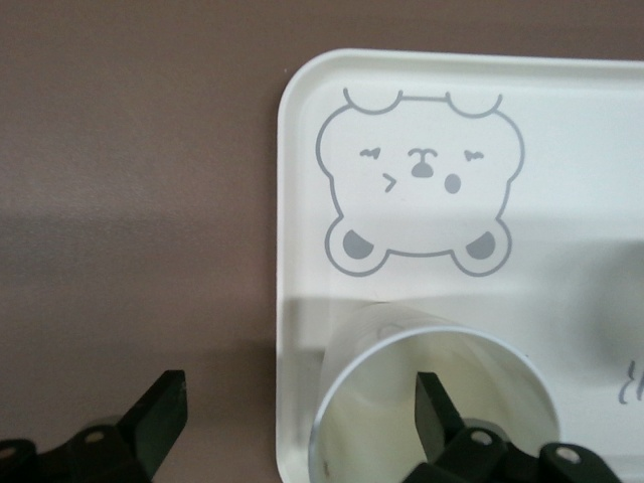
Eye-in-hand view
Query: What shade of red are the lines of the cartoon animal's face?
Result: They're grey, not red.
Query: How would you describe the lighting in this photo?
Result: The lighting is rather dim, with soft shadows across the table and tray.
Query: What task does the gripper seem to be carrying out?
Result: It seems to be picking up or placing a white cup at the tray, with one finger inside the cup.
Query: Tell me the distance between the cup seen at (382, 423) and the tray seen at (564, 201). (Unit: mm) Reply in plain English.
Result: Straight-line distance, the cup seen at (382, 423) to the tray seen at (564, 201): 142 mm.
